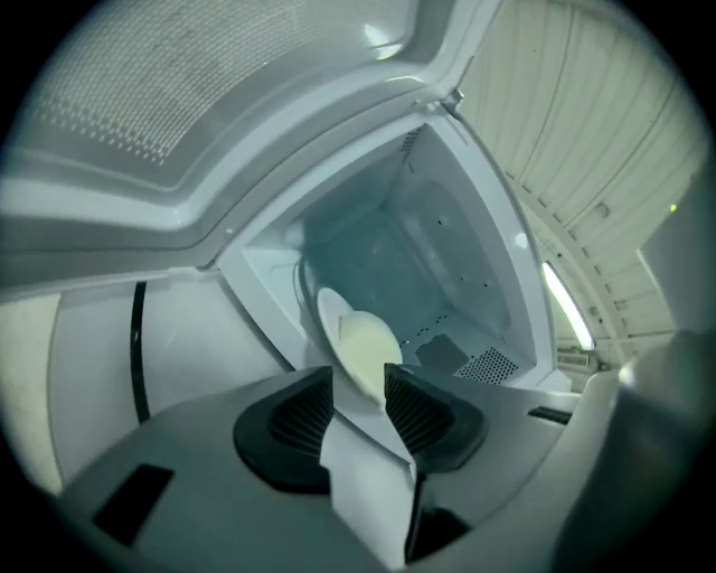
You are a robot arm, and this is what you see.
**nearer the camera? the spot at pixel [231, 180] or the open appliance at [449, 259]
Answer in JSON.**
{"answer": "spot at pixel [231, 180]"}

